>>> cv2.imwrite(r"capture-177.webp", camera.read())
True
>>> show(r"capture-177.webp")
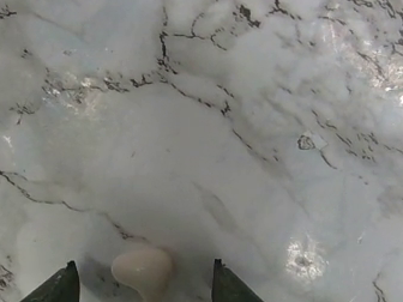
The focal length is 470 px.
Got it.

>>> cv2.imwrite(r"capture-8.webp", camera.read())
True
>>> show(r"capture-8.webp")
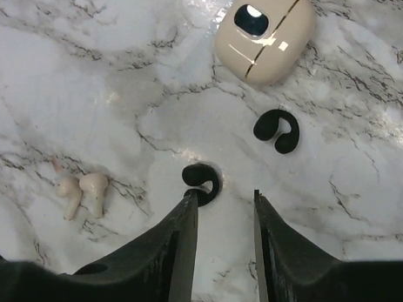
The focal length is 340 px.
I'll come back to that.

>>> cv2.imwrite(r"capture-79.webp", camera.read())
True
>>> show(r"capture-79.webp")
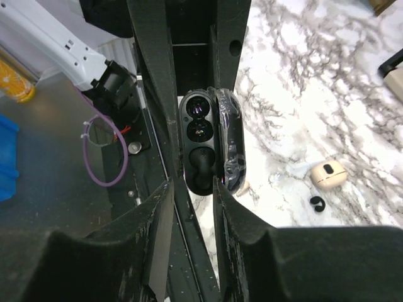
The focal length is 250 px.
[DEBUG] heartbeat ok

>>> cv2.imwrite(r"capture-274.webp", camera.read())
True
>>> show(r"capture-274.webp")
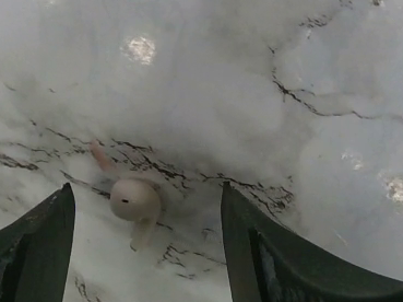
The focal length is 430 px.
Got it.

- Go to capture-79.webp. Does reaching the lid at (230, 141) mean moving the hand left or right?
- Right.
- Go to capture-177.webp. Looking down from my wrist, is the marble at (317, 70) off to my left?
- No.
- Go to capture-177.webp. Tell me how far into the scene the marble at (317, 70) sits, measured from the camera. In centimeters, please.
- 12.3 centimetres or so.
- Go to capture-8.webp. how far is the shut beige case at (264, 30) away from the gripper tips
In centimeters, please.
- 9.2 centimetres away.
